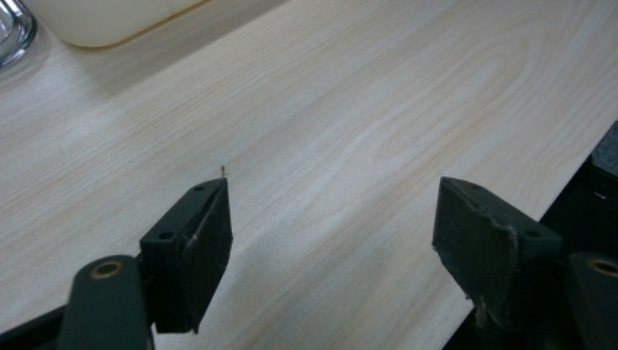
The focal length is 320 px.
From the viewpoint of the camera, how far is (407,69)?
172mm

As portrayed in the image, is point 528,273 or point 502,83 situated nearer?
point 528,273

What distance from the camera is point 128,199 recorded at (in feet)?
0.428

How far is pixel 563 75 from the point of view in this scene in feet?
0.578

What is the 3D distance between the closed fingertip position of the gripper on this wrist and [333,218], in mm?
20

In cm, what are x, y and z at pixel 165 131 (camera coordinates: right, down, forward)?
(-6.7, -2.0, 14.7)

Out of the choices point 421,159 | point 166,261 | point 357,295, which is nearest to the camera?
point 166,261

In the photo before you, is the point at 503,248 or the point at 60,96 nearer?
the point at 503,248

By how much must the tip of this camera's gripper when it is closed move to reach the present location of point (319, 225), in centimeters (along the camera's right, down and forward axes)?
(-0.5, 1.3, 1.6)

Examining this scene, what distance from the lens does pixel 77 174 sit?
135 millimetres

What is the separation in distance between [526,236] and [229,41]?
167 millimetres

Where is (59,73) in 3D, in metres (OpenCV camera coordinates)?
(-0.128, -0.052, 0.160)

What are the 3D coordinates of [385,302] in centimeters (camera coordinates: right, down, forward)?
(2.8, 4.7, 11.6)

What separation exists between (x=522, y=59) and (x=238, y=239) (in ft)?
0.608

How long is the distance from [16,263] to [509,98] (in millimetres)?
232

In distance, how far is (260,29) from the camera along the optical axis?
181mm

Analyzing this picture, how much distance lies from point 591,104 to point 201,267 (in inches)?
8.14

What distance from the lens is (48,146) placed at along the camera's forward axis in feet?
0.461

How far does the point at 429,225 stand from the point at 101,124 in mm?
154

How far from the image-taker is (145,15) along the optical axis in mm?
167

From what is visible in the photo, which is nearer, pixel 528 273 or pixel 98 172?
pixel 528 273

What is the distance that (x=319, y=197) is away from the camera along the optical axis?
5.30 inches

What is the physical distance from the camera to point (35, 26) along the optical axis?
17.2 centimetres

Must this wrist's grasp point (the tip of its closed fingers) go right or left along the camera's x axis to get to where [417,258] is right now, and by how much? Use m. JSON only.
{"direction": "right", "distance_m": 0.033}

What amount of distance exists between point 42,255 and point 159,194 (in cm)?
4.6

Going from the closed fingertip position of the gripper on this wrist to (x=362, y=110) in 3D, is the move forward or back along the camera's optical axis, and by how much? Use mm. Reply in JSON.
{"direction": "forward", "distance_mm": 44}

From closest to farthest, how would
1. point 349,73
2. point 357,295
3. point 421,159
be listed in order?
point 357,295 → point 421,159 → point 349,73
